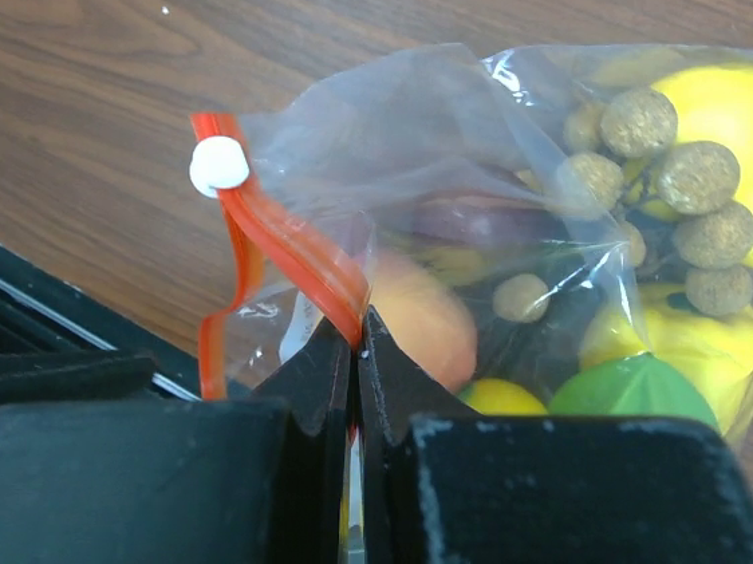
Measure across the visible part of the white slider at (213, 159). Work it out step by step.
True size ~ 1.5 cm
Endpoints: (203, 139), (229, 188)
Size in the image = sqrt((229 - 203)**2 + (188 - 139)**2) = 55 px
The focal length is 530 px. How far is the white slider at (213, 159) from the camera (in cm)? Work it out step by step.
Depth = focal length * true size / size in the image = 530 * 1.5 / 55 = 14.5 cm
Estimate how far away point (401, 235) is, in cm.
24.7
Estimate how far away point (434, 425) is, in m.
0.033
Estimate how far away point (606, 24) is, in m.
0.265
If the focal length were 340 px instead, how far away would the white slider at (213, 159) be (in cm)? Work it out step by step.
Depth = focal length * true size / size in the image = 340 * 1.5 / 55 = 9.3 cm
